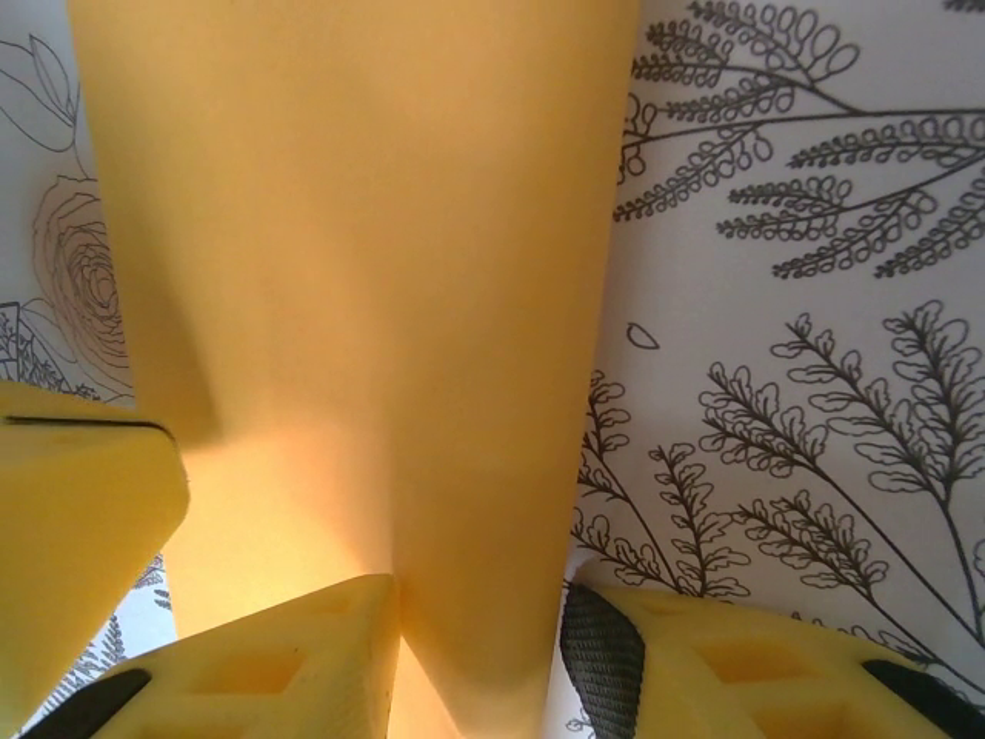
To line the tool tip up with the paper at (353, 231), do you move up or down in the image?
up
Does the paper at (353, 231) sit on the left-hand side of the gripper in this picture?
yes
